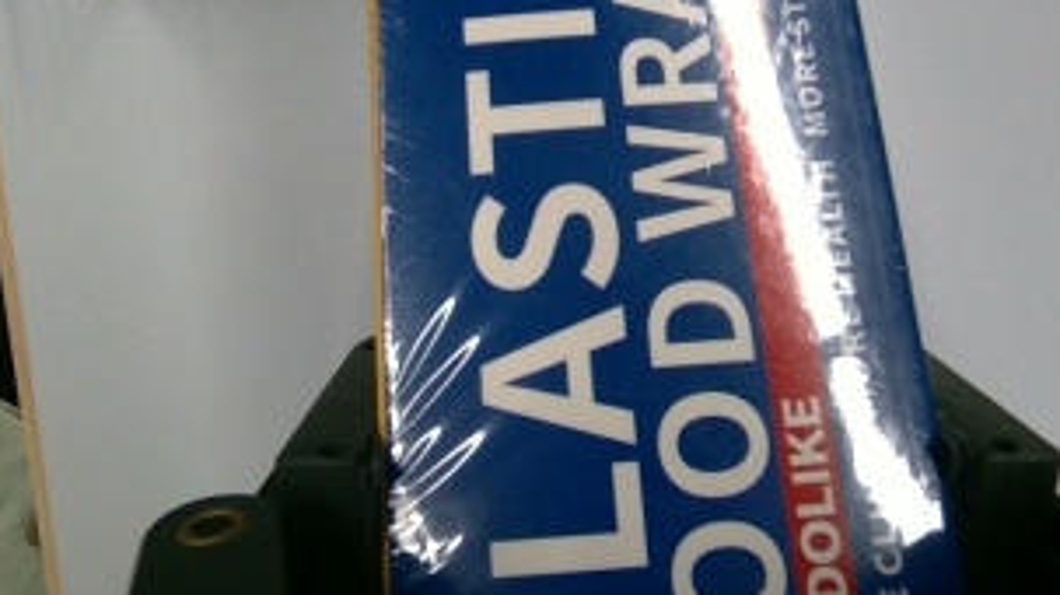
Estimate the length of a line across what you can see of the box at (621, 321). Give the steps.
Real span ≈ 5.4 cm
Opposite edges: (379, 324), (914, 319)
Span in pixels = sqrt((914 - 379)^2 + (324 - 319)^2) = 535 px
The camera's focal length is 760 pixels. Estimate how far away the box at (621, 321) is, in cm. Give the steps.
Distance = focal length * real span / span in pixels = 760 * 5.4 / 535 = 7.7 cm
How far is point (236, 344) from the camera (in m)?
0.264
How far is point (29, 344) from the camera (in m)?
0.263
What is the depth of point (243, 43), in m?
0.285
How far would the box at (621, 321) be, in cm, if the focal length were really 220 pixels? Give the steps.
Distance = focal length * real span / span in pixels = 220 * 5.4 / 535 = 2.2 cm
